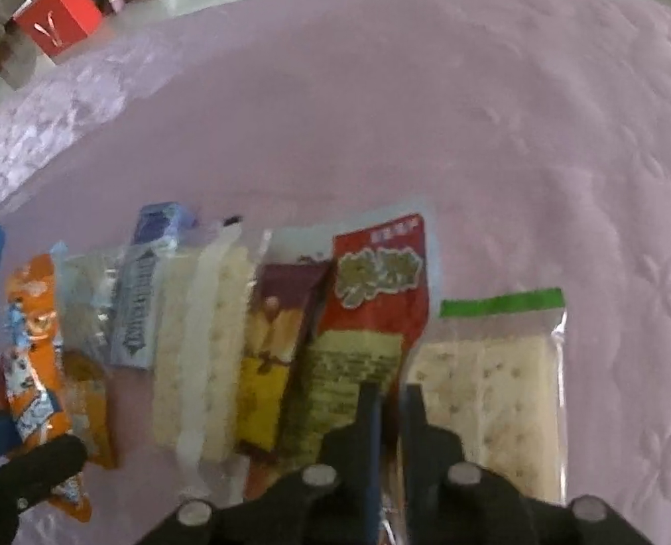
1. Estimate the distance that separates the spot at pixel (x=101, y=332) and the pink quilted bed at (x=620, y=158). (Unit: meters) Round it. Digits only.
0.25
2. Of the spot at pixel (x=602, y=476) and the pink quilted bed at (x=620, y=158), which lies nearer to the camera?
spot at pixel (x=602, y=476)
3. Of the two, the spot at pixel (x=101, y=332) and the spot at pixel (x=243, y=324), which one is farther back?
spot at pixel (x=101, y=332)
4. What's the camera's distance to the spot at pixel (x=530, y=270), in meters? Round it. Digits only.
0.14
